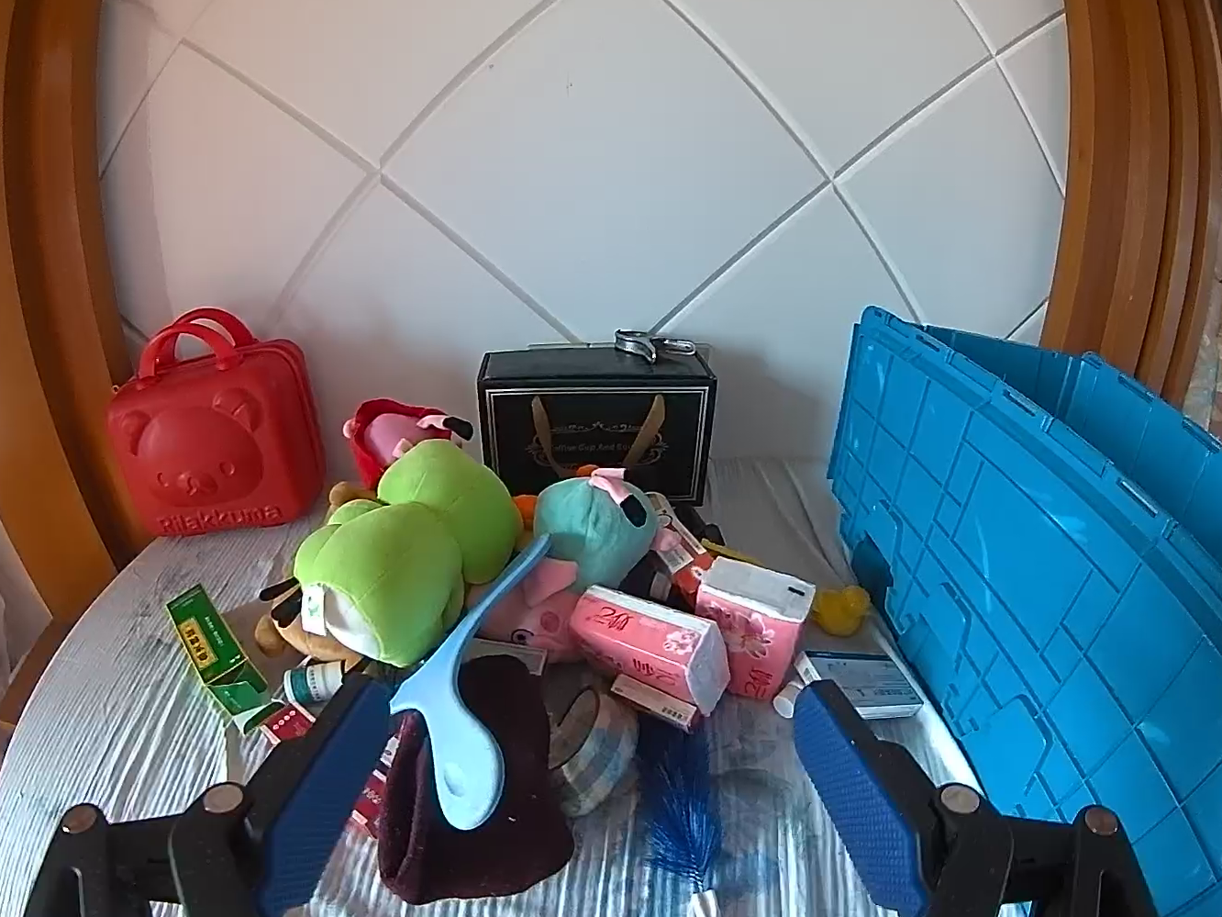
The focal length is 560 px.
**Question:** Say someone nudges the green box at pixel <208, 642> straight toward the middle of the picture. Would it slide left or right?
**Answer:** Right

**Question:** With the gripper at the image centre, which of its sides is less likely to bump the red case at pixel <217, 449>, right or left?
**Answer:** Right

